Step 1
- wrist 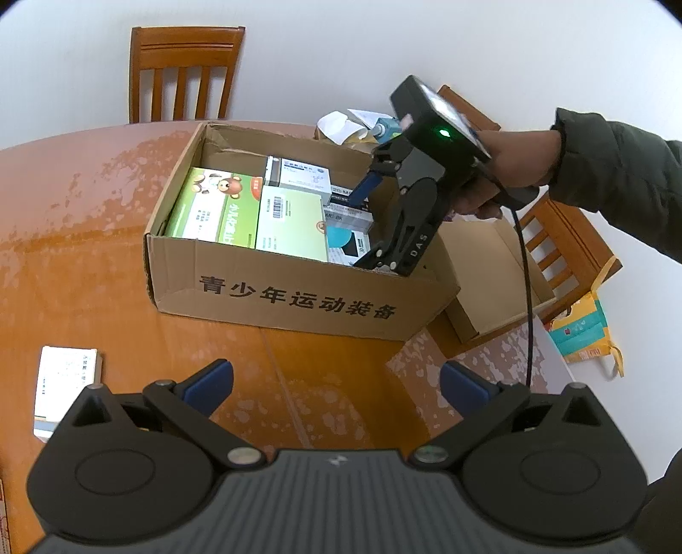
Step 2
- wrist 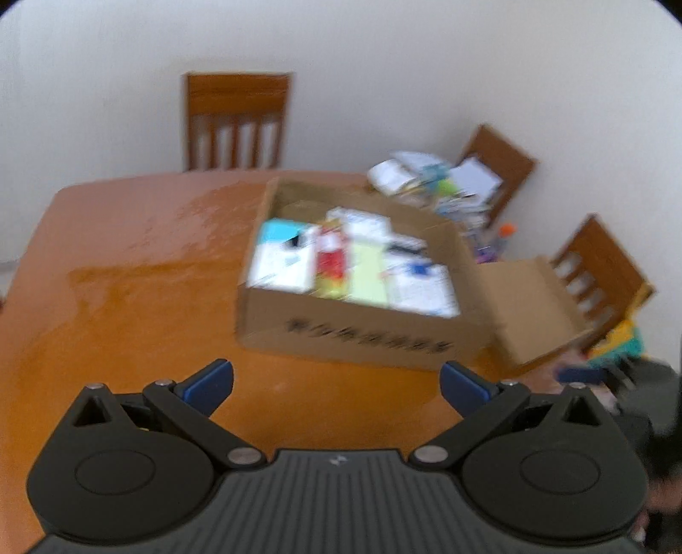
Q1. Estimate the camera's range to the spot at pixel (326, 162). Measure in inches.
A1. Around 49.3 in.

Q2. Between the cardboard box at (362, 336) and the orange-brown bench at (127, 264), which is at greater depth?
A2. The farther one is the orange-brown bench.

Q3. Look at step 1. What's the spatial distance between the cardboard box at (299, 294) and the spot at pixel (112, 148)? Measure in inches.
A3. I get 16.7 in.

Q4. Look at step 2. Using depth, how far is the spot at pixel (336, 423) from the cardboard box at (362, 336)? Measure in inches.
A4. 3.8 in

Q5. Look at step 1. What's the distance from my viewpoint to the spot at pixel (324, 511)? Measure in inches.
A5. Its depth is about 1.7 in.

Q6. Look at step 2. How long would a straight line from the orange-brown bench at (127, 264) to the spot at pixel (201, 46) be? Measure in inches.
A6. Straight line: 33.4 in.

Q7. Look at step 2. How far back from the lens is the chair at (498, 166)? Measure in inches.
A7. 45.6 in, roughly.

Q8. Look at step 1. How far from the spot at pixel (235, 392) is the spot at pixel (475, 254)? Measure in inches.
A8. I get 17.5 in.

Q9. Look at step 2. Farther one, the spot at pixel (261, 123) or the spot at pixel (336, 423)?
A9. My answer is the spot at pixel (261, 123).

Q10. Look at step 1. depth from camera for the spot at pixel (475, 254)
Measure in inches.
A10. It's 20.5 in away.

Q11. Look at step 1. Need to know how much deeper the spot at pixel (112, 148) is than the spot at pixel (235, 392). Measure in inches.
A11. by 5.0 in

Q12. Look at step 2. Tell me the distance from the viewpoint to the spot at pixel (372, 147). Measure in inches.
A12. Estimated at 49.4 in.

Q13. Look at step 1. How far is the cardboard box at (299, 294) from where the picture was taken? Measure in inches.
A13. Roughly 10.7 in.

